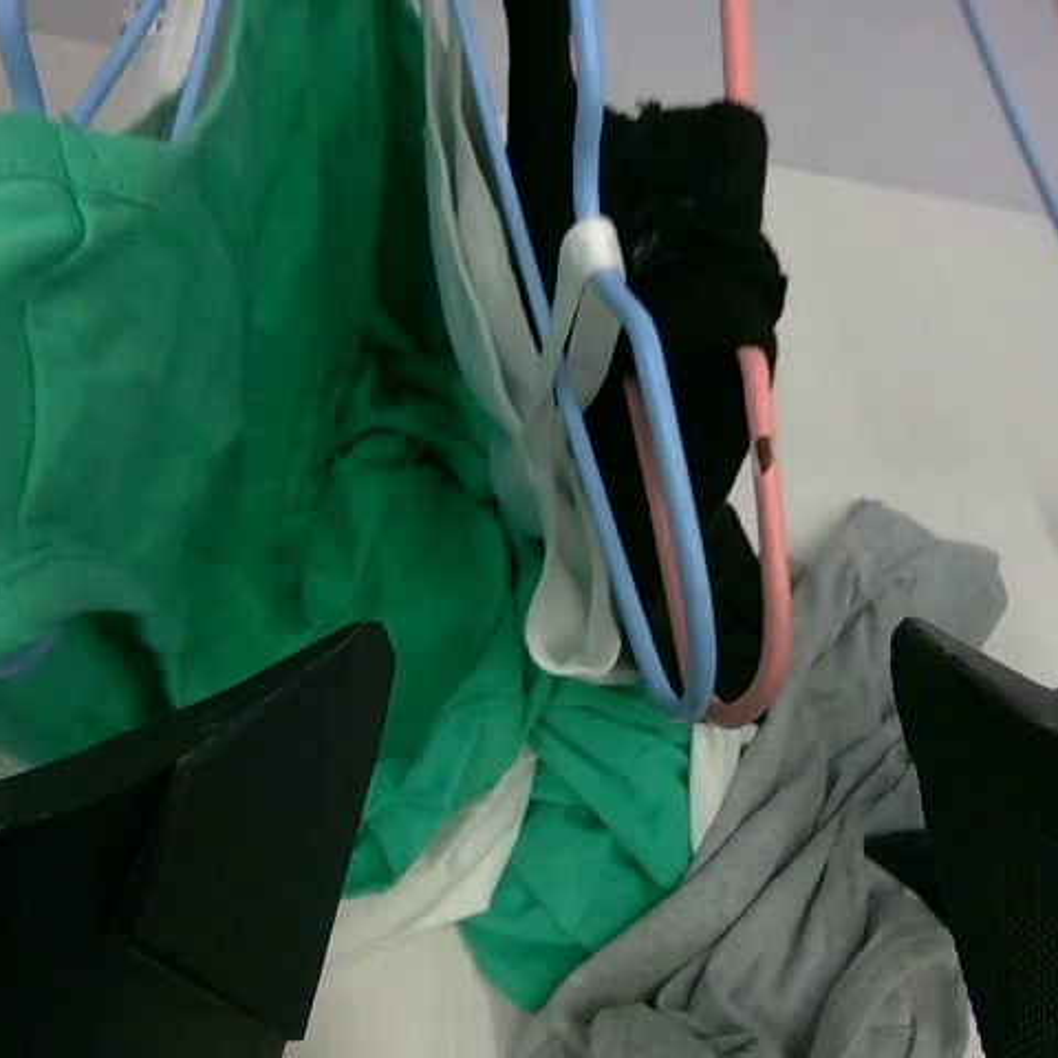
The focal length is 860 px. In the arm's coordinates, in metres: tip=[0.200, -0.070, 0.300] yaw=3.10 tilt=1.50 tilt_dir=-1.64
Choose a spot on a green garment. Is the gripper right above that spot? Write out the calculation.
Green garment: at (157, 397)
Where the gripper would land: (427, 940)
Error right in the image ≈ -0.091 m
Error up in the image ≈ 0.043 m
Image right, in the arm's axes = (cos(yaw), sin(yaw)) = (cos(3.10), sin(3.10)) = (-0.999, 0.042)
Image up, in the arm's axes = (-sin(yaw), cos(yaw)) = (-0.042, -0.999)
Move = error right * image right + error up * image up = -0.091 * (-0.999, 0.042) + 0.043 * (-0.042, -0.999) = (0.089, -0.047) m
New position = tip + move = (0.200, -0.070) + (0.089, -0.047) = (0.289, -0.117) m
Length of the move = sqrt(0.089^2 + (-0.047)^2) = 0.101 m
Lined up (within 0.02 m)? 0.101 >= 0.02, so no
